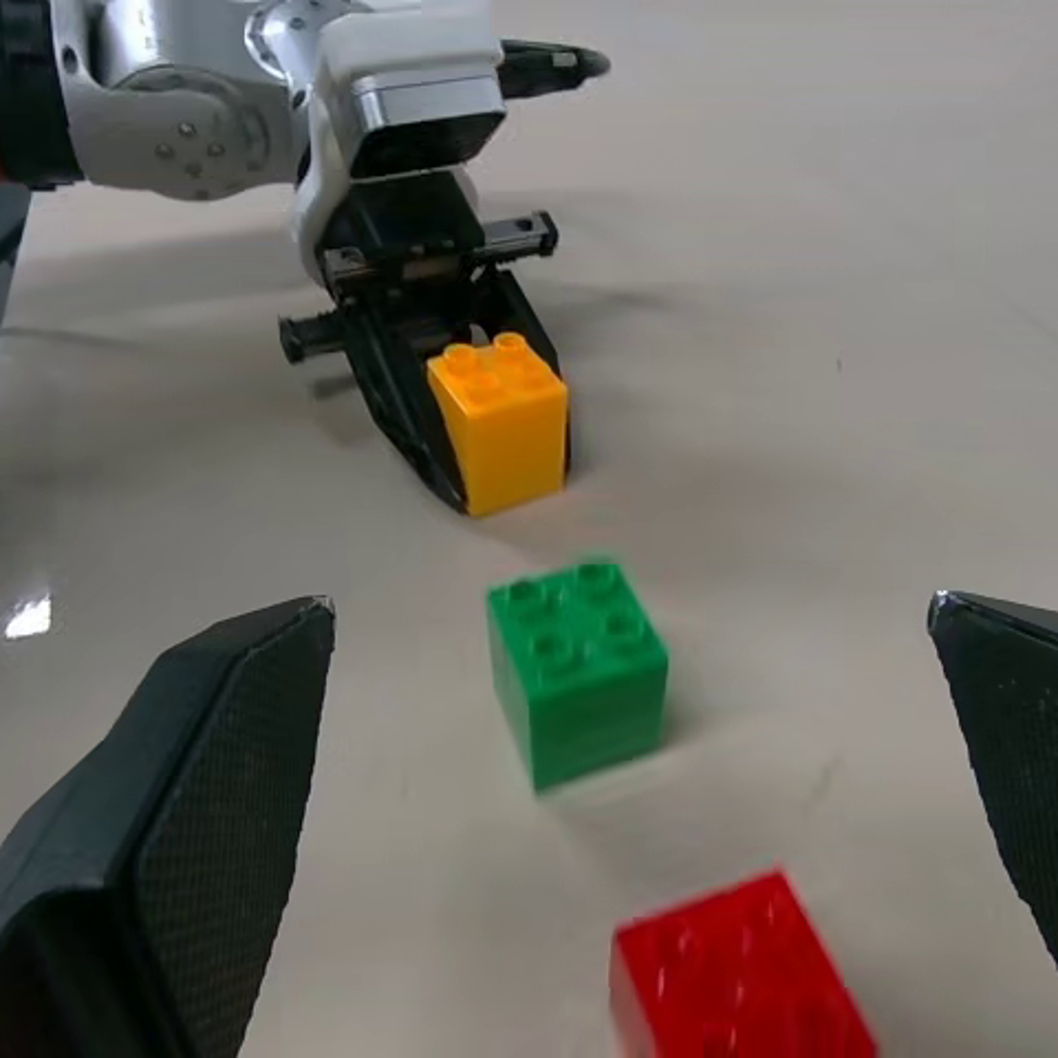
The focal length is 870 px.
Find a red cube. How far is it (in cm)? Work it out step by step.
Location: (741, 981)
Endpoints: (611, 964), (834, 964)
Size in the image = 834 − 611 = 223 px
Real size ≈ 3.5 cm
Depth = focal length × real size / size in the image = 870 × 3.5 / 223 = 13.7 cm
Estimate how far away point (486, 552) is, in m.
0.257
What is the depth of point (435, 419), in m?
0.263
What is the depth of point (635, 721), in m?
0.198
